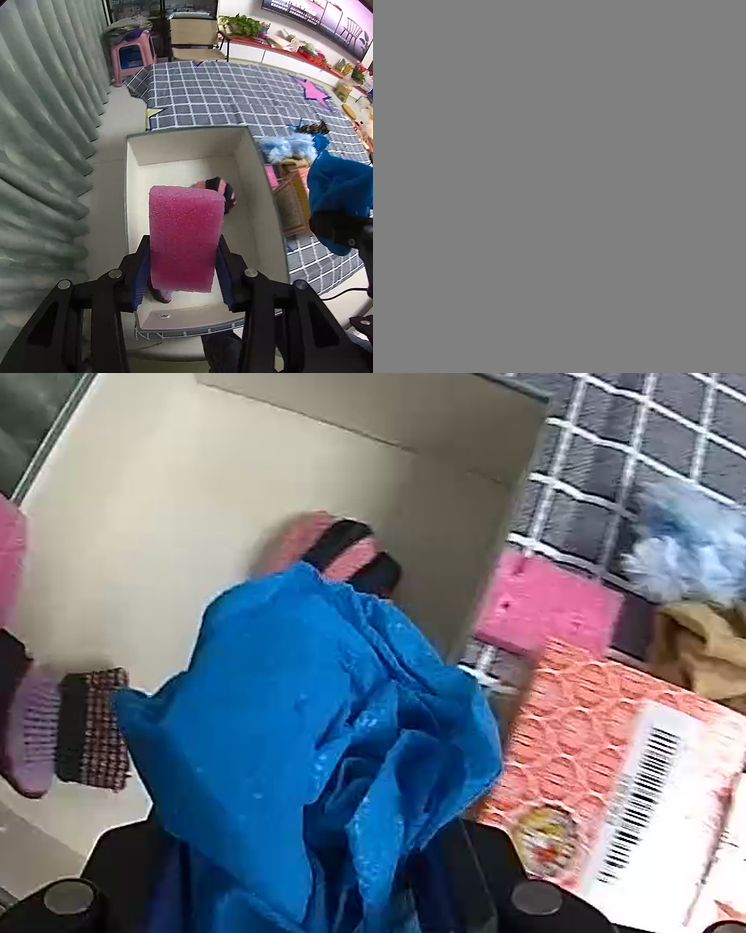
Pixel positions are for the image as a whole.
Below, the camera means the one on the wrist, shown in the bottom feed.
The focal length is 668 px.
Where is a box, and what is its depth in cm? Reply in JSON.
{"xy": [169, 466], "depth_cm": 37.6}
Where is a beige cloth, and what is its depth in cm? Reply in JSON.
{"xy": [722, 646], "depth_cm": 26.3}
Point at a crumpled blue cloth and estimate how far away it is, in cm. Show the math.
Pixel: (323, 768)
Edges: (128, 746), (429, 842)
Size in the image = sqrt((429 - 128)^2 + (842 - 746)^2) = 316 px
Actual size: about 4.7 cm
Depth = focal length * actual size / size in the image = 668 * 4.7 / 316 = 9.9 cm
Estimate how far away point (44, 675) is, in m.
0.310
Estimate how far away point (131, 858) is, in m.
0.089
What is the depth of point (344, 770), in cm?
9.4
